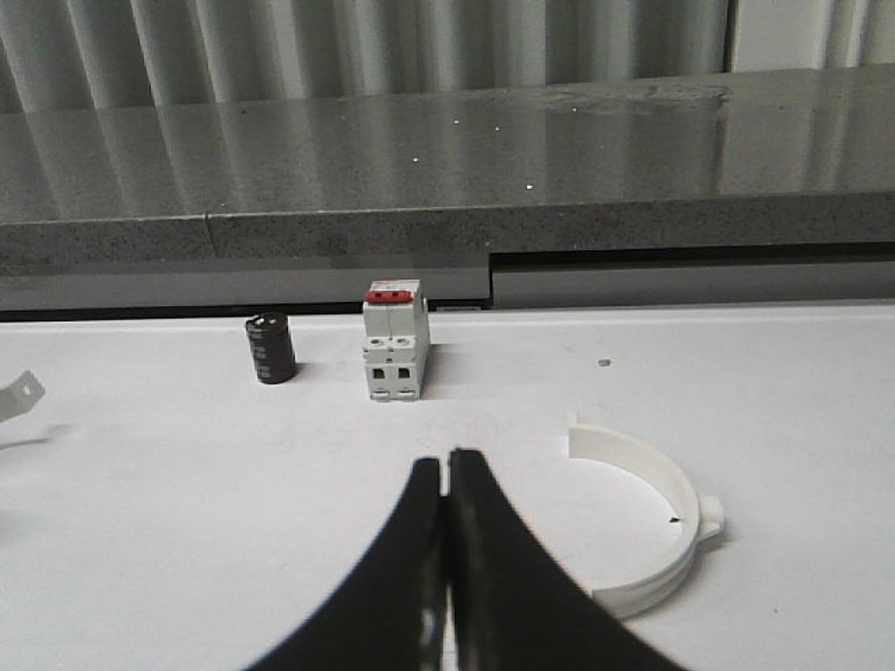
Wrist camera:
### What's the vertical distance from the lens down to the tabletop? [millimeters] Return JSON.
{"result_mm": 266}

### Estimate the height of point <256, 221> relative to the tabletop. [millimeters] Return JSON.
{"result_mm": 94}

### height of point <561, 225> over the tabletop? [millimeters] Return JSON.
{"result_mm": 81}

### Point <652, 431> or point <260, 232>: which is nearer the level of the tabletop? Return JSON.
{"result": "point <652, 431>"}

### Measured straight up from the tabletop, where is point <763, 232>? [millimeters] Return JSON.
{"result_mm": 70}

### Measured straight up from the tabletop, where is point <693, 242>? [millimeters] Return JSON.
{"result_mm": 63}

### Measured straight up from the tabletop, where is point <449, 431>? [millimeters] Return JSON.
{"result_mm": 0}

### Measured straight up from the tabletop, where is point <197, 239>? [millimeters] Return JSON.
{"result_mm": 80}

